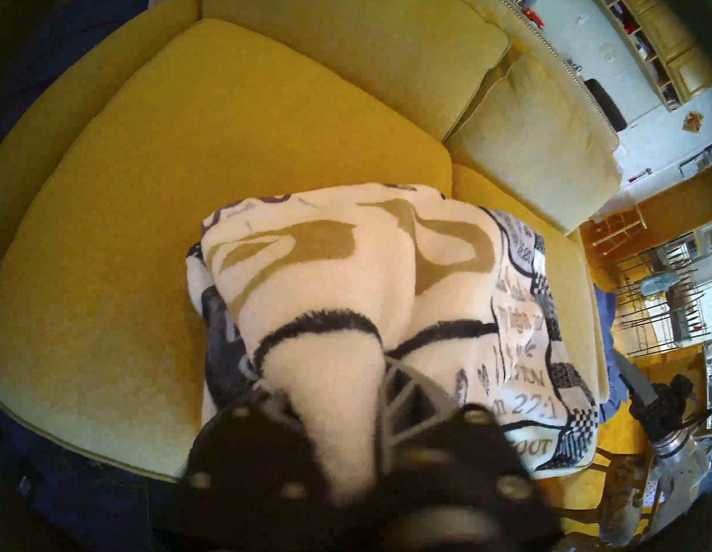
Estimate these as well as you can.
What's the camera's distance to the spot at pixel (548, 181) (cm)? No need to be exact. 74 cm.
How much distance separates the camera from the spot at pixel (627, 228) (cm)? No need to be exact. 260 cm.
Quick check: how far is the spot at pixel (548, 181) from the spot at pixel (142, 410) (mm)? 988 mm.
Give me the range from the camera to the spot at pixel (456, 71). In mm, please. 564 mm.
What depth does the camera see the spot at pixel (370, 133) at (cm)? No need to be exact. 49 cm.
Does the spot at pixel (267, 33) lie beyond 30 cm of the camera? Yes.
